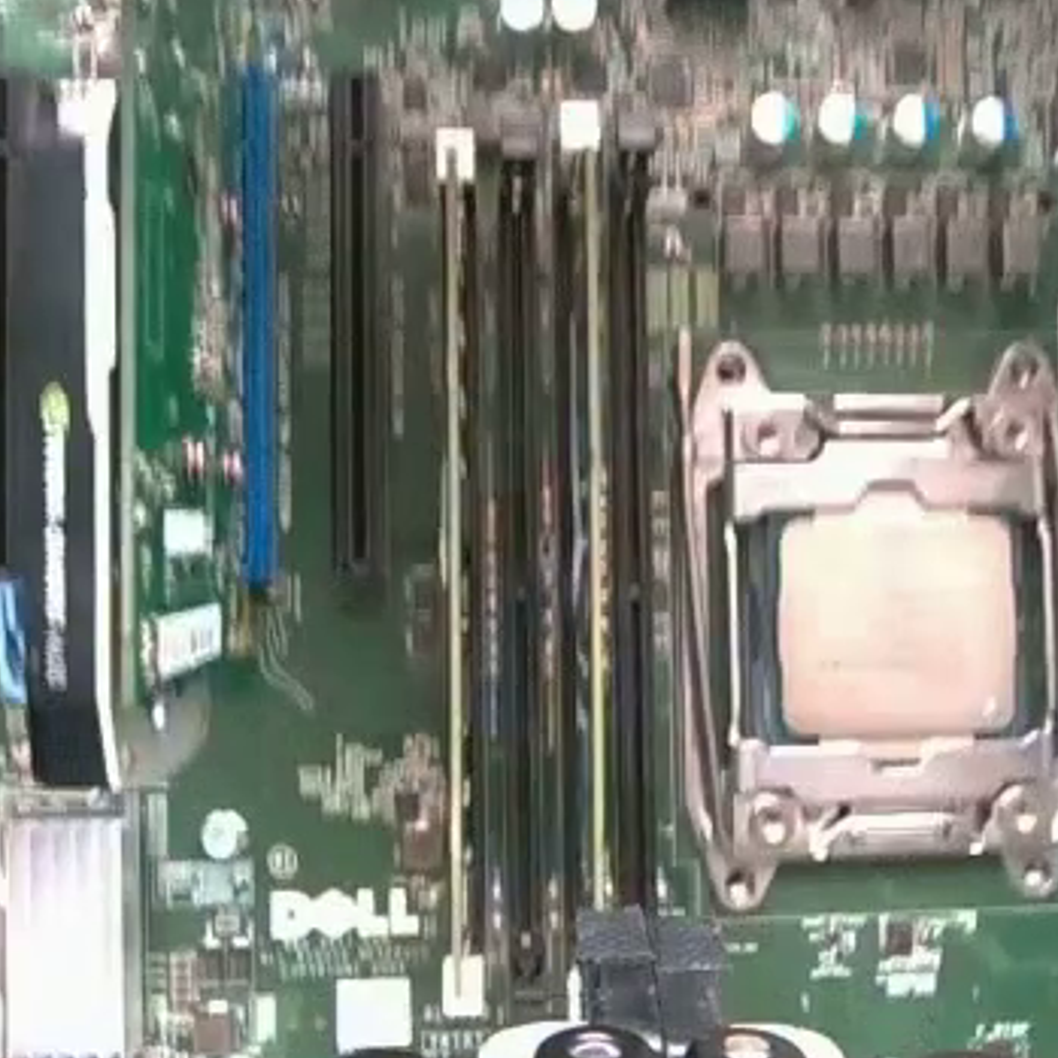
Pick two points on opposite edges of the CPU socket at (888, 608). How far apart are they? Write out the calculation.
Actual span ≈ 8.4 cm
Opposite edges: (880, 395), (899, 858)
Apparent span = √((899 − 880)² + (858 − 395)²) = 463 px
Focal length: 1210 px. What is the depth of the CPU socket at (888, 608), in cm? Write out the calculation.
Depth = focal length × actual span / apparent span = 1210 × 8.4 / 463 = 22.0 cm
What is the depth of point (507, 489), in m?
0.217
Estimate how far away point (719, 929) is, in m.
0.220
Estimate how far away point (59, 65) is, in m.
0.218
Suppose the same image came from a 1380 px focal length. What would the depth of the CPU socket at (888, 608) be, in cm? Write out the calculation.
Depth = focal length × actual span / apparent span = 1380 × 8.4 / 463 = 25.0 cm
